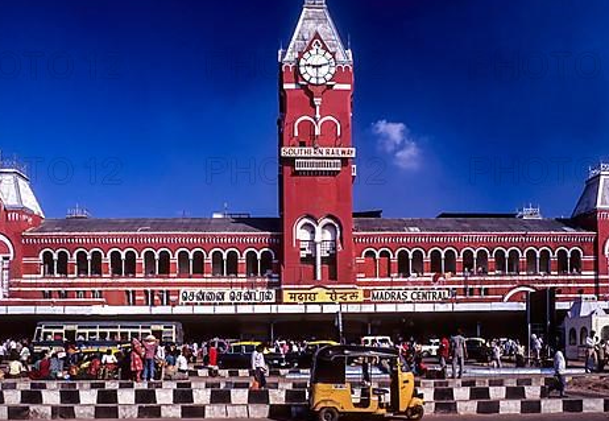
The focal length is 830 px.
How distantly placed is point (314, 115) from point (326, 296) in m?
11.5

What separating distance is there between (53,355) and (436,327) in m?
26.6

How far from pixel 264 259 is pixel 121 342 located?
15.3 m

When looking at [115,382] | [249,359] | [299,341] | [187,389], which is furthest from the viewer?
[299,341]

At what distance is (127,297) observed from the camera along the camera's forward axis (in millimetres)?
51965

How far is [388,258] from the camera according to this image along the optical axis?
52663 mm

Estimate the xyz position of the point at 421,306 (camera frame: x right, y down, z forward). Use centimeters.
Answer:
(674, 556, 4759)

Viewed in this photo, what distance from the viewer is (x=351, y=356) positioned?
15.3 m

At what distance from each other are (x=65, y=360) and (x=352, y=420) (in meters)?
16.2

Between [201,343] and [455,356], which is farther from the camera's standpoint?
[201,343]

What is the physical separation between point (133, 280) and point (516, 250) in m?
24.4

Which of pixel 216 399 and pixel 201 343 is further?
pixel 201 343

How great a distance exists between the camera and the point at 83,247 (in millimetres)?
52023

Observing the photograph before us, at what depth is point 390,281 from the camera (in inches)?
2056

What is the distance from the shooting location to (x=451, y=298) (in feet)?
170

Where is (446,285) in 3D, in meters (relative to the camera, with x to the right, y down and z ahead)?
(9.03, 4.79, 52.45)

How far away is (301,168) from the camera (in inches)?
2029

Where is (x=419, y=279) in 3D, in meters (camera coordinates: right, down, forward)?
(7.34, 4.36, 52.42)

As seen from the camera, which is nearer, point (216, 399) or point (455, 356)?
point (216, 399)

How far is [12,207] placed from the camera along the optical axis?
5198 centimetres

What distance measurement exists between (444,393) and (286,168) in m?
33.9

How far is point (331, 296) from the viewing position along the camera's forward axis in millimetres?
50187

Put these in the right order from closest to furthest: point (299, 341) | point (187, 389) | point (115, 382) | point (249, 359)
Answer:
1. point (187, 389)
2. point (115, 382)
3. point (249, 359)
4. point (299, 341)
